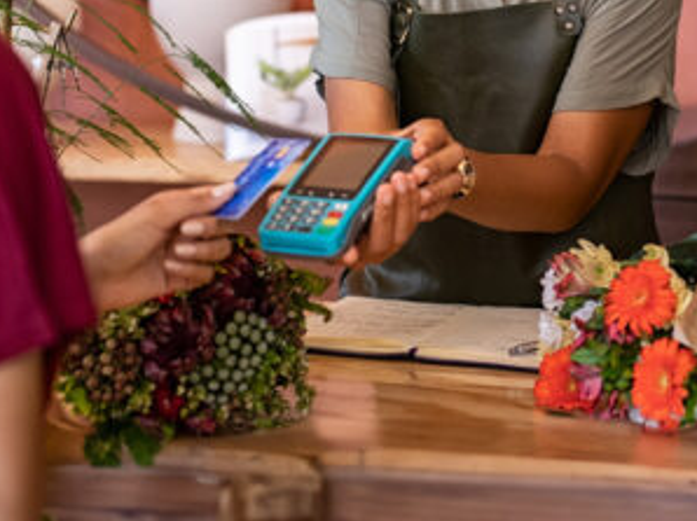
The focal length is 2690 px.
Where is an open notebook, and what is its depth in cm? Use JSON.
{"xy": [429, 332], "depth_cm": 242.4}
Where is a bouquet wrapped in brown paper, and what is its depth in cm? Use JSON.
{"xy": [684, 330], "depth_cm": 214.9}
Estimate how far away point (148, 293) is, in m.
2.130
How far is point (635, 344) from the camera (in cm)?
218.0
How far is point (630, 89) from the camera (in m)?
2.724
